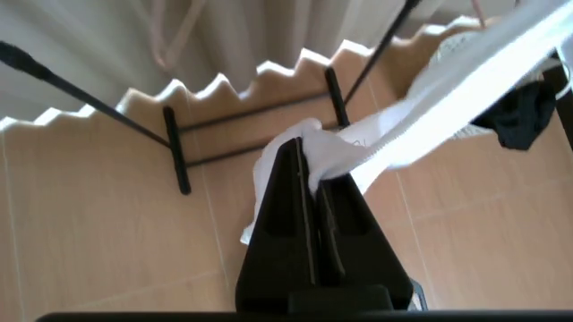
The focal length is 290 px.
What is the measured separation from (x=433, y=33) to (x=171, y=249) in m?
1.573

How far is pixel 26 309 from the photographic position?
116.2cm

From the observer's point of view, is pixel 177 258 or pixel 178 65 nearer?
pixel 178 65

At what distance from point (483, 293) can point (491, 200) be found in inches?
15.78

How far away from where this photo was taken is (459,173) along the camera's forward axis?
1.308 metres

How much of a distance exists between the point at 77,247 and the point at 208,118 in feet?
2.523

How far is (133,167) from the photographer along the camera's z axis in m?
1.275

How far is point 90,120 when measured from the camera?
1302mm

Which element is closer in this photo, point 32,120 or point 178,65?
point 178,65

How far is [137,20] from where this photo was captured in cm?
83.3

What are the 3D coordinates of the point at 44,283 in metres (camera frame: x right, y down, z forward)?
(-0.978, 0.501, 1.181)

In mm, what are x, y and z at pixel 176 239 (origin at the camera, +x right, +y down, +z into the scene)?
(-454, 333, 1234)

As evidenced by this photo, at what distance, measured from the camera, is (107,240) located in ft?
4.008

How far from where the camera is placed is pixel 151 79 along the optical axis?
1.182 m

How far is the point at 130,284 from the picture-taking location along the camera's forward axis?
1197mm

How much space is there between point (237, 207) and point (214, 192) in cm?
12.1

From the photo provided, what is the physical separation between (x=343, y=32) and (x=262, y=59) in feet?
1.167

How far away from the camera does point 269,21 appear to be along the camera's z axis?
1020 millimetres

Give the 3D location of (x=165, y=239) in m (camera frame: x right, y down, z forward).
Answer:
(-0.503, 0.333, 1.233)

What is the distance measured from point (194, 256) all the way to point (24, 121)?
37.05 inches
